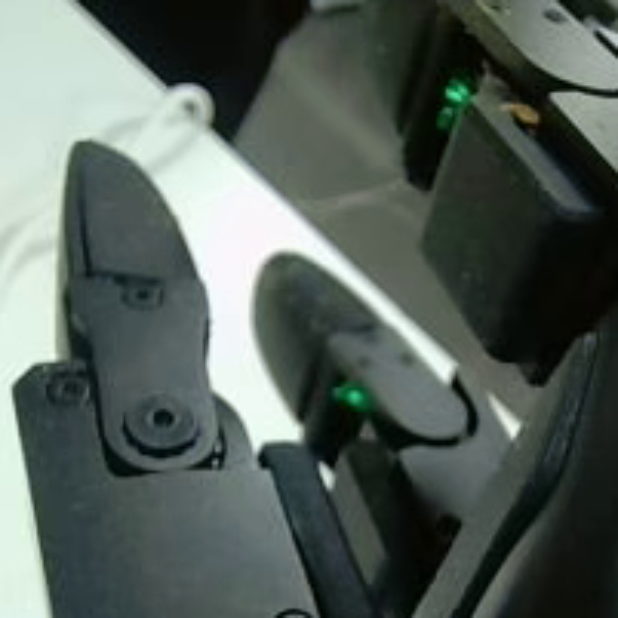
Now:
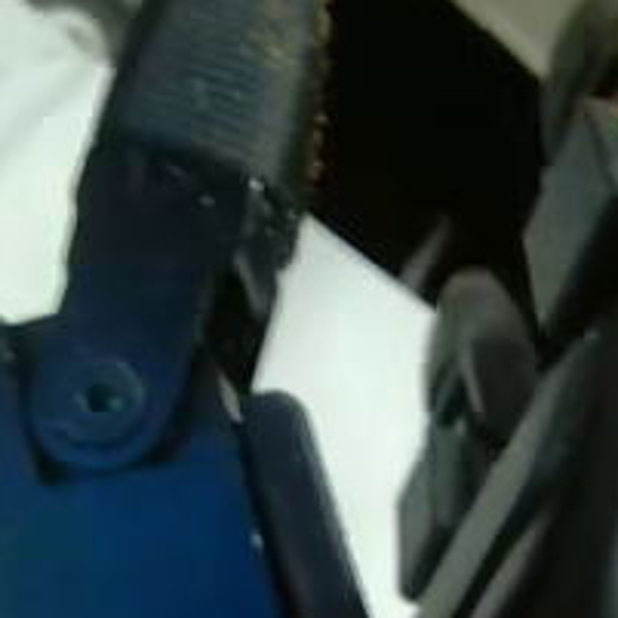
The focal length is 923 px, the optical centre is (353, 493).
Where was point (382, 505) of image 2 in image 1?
hidden
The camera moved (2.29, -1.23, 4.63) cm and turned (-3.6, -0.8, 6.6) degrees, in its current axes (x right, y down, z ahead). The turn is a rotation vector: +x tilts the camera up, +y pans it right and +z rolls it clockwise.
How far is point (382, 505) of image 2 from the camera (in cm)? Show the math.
Match in image 1: hidden, so can't triangulate
Estimated depth: about 35.6 cm
